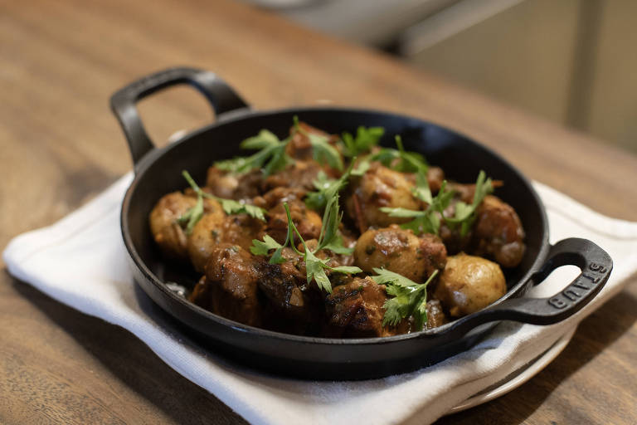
Is the cilantro sprig near (324, 239) out past 1 m from the camera?
[A] Yes
[B] No
Answer: [B] No
How far does the small whole potato near (400, 252) lie from the point of view of this shot?
[A] 0.979 m
[B] 0.468 m
Answer: [B] 0.468 m
Estimate the distance between the camera and point (457, 148).
[A] 0.567 m
[B] 1.212 m
Answer: [A] 0.567 m
Which of the pan handle near (557, 302) and point (194, 230) is at the greater distance from the camera?
[A] the pan handle near (557, 302)
[B] point (194, 230)
Answer: [B] point (194, 230)
Guess how far the chicken dish is from the lens.
[A] 0.477 m
[B] 0.242 m
Answer: [A] 0.477 m
How far off is point (561, 350) from whoever took this picture?
[A] 0.485 m
[B] 0.271 m
Answer: [A] 0.485 m
Find the distance between point (108, 211) and the camera.
[A] 0.567 m
[B] 1.115 m
Answer: [A] 0.567 m
Distance between the chicken dish near (337, 237) and the pan handle near (557, 302) please
[A] 0.115 m
[B] 0.070 m
Answer: [A] 0.115 m
